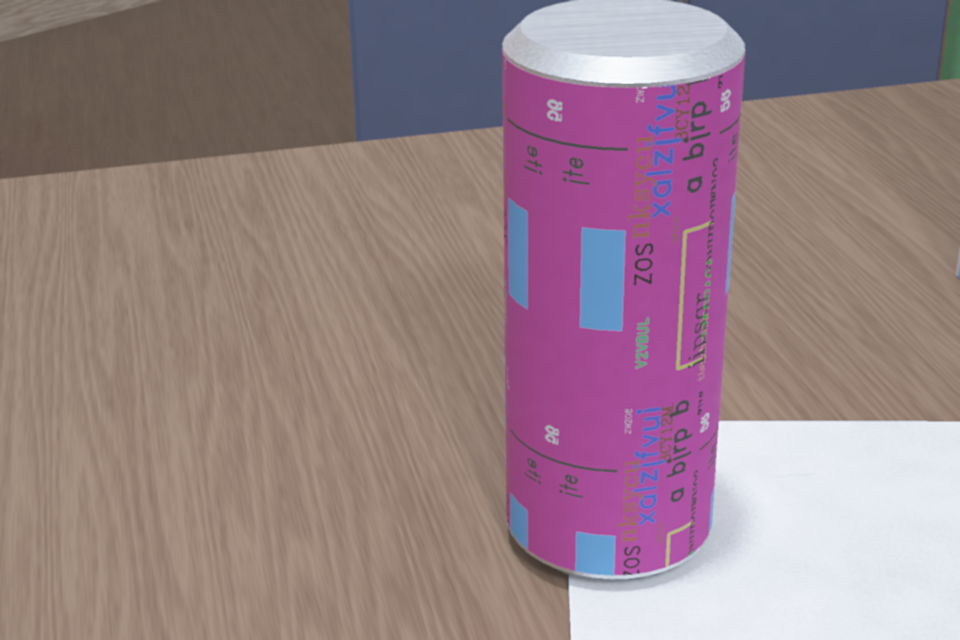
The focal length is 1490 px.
When point [355, 256] and point [546, 547] are compared by distance to the camera, the closer is point [546, 547].
The estimated depth of the can @ [616, 279] from the camera is 325 mm.
The depth of point [53, 117] is 2626 mm.
Of point [151, 78] and point [727, 422], nearest the camera position is point [727, 422].
